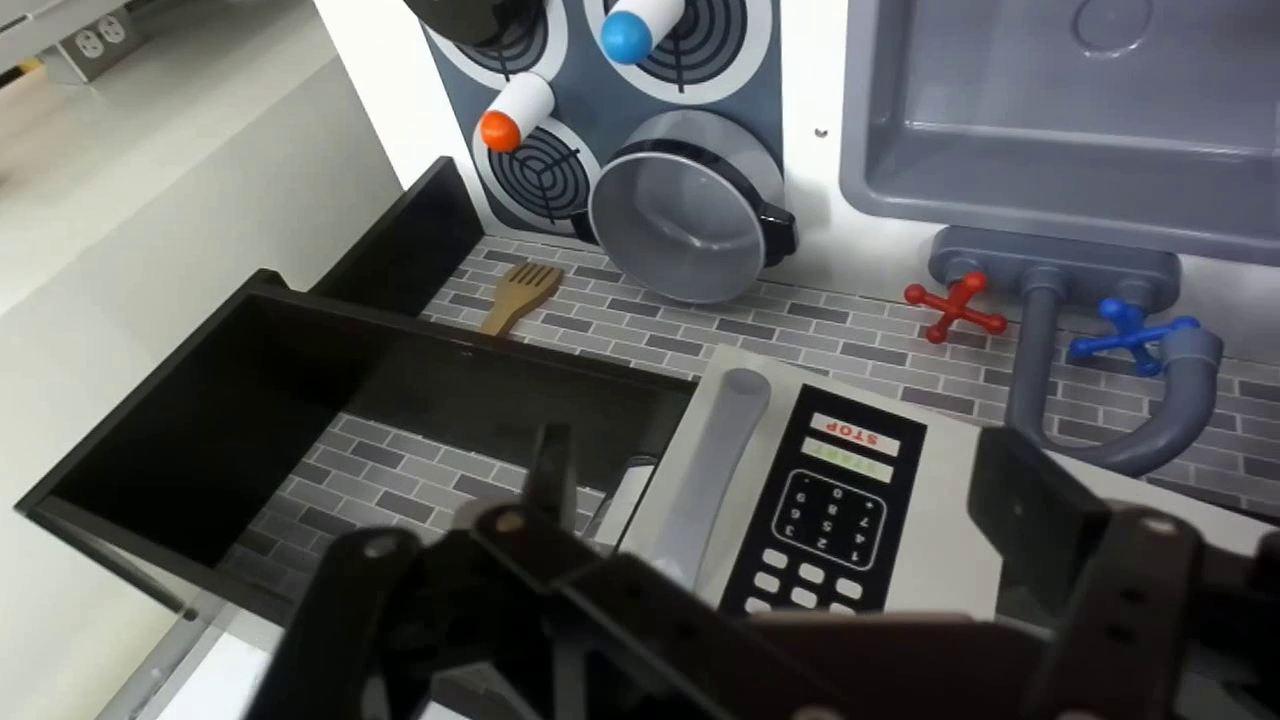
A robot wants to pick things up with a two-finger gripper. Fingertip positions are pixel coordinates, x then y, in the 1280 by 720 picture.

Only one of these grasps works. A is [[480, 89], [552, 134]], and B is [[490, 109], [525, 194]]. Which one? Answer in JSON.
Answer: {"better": "A", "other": "finger_hits_object"}

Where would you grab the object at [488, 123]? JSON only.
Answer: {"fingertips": [[488, 82], [544, 140]]}

